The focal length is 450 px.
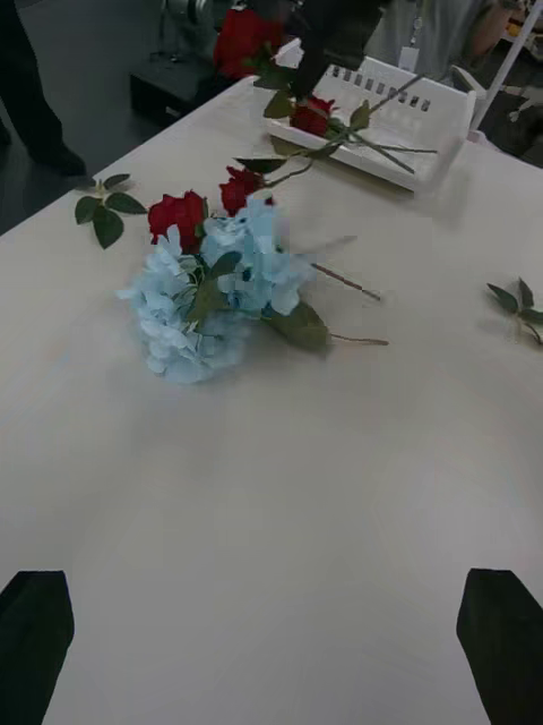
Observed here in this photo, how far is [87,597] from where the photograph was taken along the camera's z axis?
1.094 feet

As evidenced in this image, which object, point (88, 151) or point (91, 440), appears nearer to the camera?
point (91, 440)

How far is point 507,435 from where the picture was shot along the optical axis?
1.669 ft

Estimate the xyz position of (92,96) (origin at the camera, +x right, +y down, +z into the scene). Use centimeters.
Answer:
(-94.1, -141.7, 233.7)

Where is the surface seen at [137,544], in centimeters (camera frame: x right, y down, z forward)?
(-10.8, 14.9, 36.3)

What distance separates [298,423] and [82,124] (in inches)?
90.60

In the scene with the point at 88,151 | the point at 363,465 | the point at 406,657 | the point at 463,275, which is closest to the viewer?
the point at 406,657

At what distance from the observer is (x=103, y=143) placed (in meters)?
2.10

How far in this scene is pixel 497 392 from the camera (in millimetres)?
547

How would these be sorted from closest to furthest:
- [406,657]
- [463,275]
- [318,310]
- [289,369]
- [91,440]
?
1. [406,657]
2. [91,440]
3. [289,369]
4. [318,310]
5. [463,275]

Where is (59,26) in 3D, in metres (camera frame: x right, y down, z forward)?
(-1.325, -2.128, 2.776)

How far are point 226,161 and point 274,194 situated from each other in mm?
110

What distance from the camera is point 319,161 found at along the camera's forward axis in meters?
0.81

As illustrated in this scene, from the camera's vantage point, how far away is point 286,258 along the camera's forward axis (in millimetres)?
467

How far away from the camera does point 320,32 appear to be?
492 millimetres

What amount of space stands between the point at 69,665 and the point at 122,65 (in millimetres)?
3170

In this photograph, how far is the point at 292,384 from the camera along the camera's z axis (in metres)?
0.49

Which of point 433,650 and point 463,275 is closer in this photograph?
point 433,650

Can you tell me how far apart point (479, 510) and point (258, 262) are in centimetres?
33.8

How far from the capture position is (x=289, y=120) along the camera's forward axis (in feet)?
2.69

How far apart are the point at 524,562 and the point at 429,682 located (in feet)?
0.50

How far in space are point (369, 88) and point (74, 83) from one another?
7.091 feet

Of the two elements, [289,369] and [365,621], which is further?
[289,369]
